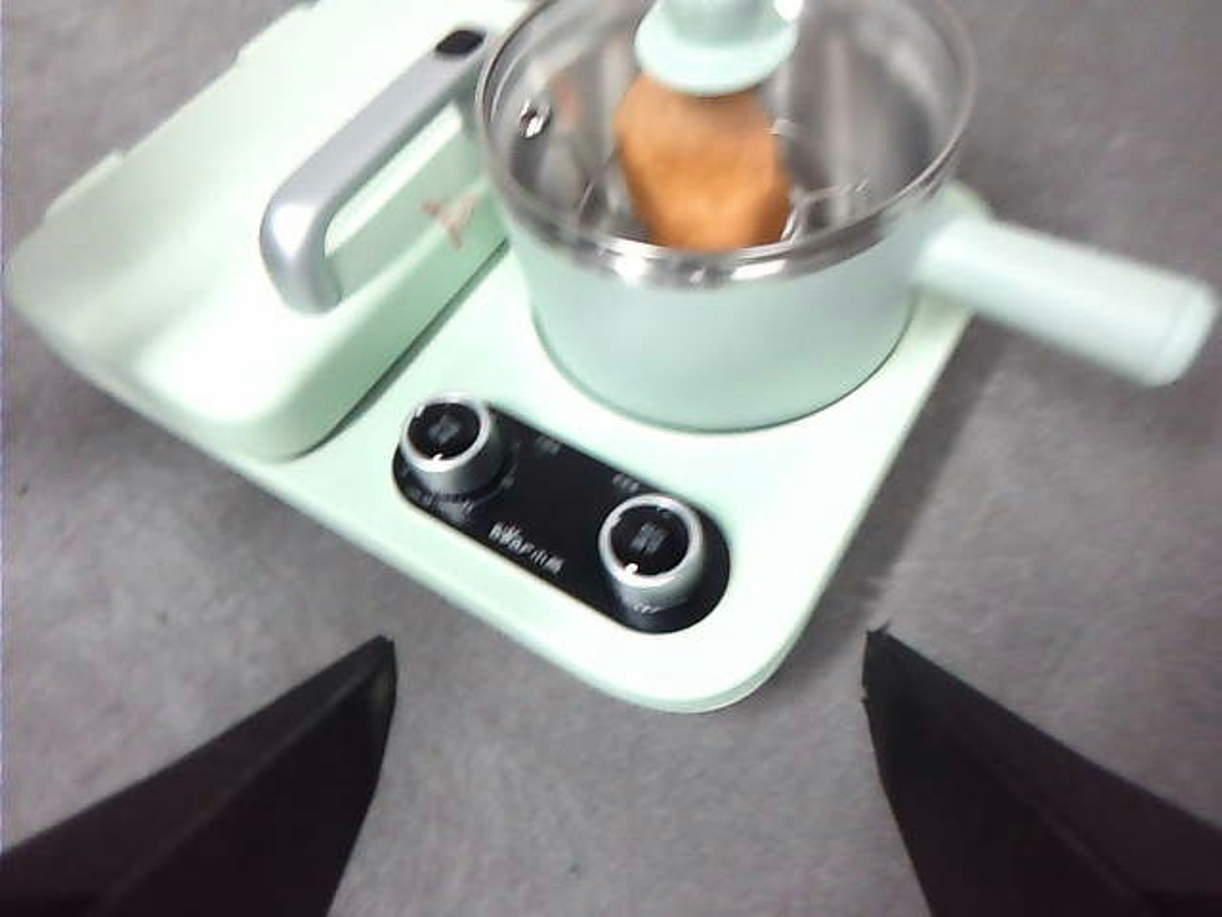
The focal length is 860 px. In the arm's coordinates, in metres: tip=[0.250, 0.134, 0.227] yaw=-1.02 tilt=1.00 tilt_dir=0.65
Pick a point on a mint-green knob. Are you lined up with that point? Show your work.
Mint-green knob: pixel (697, 46)
Spot straight below the gripper: (720, 900)
Gap right in the image: about 0.016 m (as if seen from straight overhead; perspective puts the point's pixel left of the landing spot)
Gap up in the image: about 0.202 m
Image right, in the arm's axes = (cos(yaw), sin(yaw)) = (cos(-1.02), sin(-1.02)) = (0.523, -0.852)
Image up, in the arm's axes = (-sin(yaw), cos(yaw)) = (0.852, 0.523)
Move = gap right * image right + gap up * image up = 0.016 * (0.523, -0.852) + 0.202 * (0.852, 0.523) = (0.180, 0.092) m
Target = tip + move = (0.250, 0.134) + (0.180, 0.092) = (0.430, 0.226) m
Distance to move = sqrt(0.180^2 + 0.092^2) = 0.202 m
Lined up (within 0.02 m)? 0.202 >= 0.02, so no
